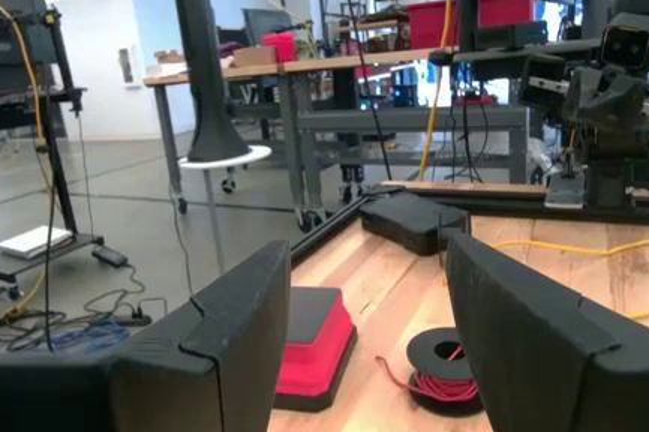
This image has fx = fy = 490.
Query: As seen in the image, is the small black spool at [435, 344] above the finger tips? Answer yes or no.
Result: No.
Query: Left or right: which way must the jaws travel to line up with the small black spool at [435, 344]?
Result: Right, judging by the image.
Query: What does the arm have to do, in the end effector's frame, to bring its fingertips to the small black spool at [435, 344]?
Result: Go 8.1cm to the right, 22.0cm down and 24.6cm forward.
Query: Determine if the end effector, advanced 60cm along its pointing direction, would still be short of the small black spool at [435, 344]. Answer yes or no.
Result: no
